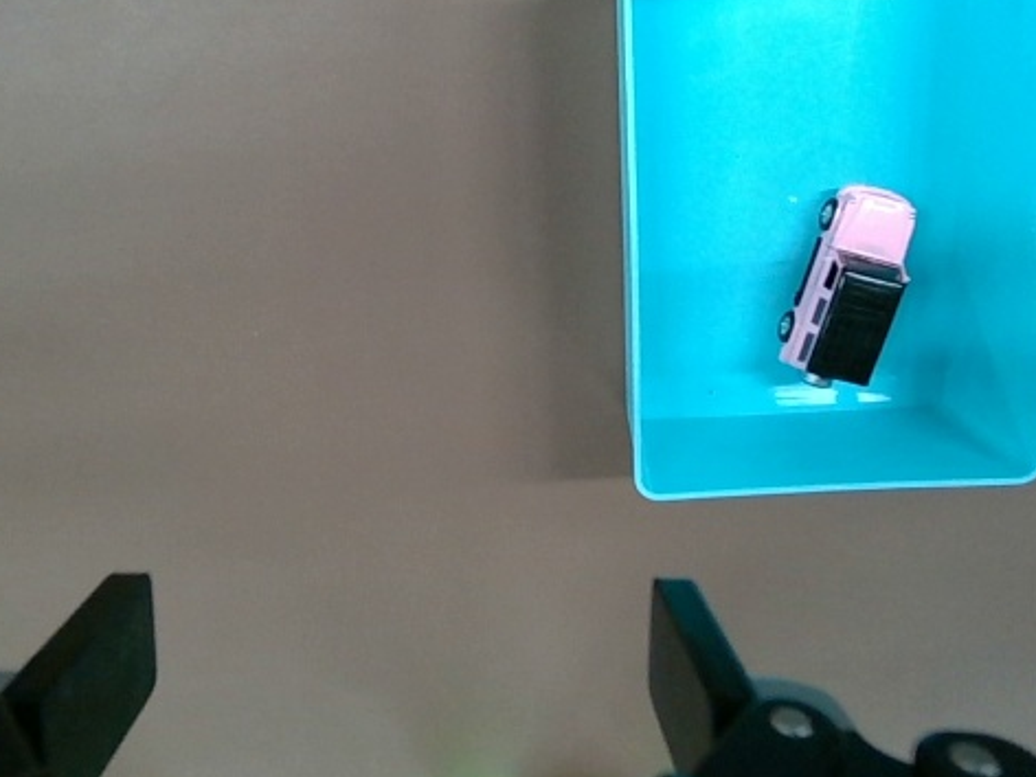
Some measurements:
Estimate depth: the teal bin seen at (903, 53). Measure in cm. approx. 49.3 centimeters
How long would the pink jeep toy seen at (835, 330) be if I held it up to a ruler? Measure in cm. approx. 12.0 centimeters
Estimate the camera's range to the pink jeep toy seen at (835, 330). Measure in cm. approx. 49.6 centimeters
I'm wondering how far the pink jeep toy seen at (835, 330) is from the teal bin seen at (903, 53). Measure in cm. approx. 16.7 centimeters
